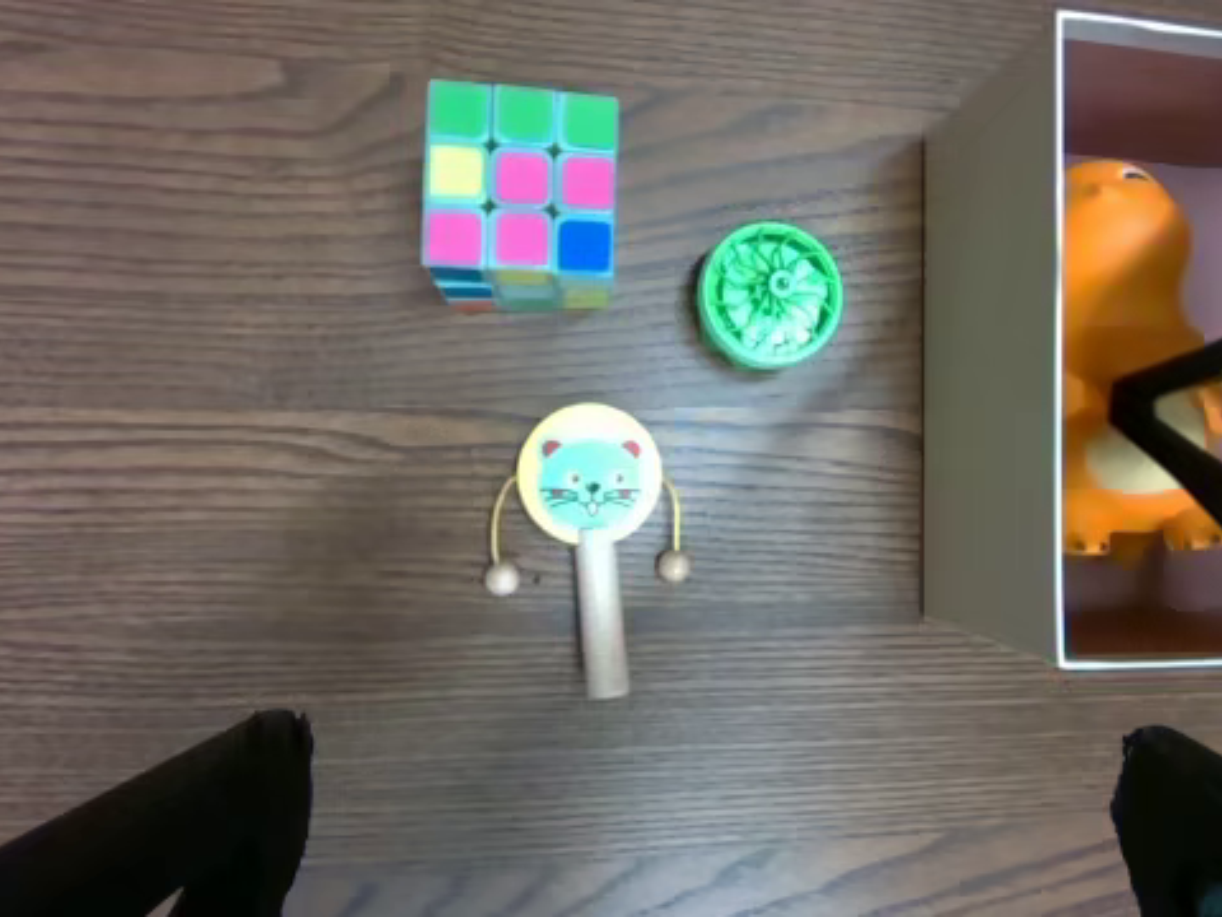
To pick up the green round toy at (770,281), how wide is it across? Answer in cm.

5.2 cm.

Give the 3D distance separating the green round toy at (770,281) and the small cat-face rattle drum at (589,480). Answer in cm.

9.5 cm.

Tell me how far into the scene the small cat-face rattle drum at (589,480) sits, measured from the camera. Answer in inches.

11.5 in.

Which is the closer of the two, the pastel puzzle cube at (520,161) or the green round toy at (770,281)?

The pastel puzzle cube.

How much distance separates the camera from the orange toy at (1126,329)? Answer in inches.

10.9 in.

